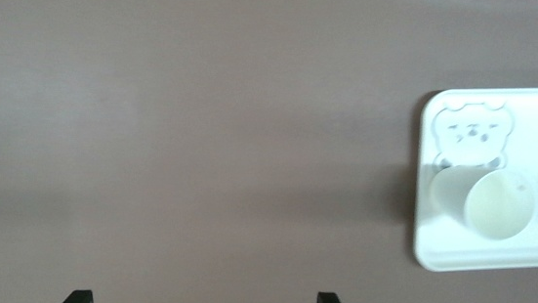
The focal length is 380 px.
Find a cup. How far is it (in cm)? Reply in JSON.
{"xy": [493, 201], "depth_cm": 40.8}
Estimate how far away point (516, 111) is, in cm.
45.2
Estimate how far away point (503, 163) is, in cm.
46.1
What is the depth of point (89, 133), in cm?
43.0
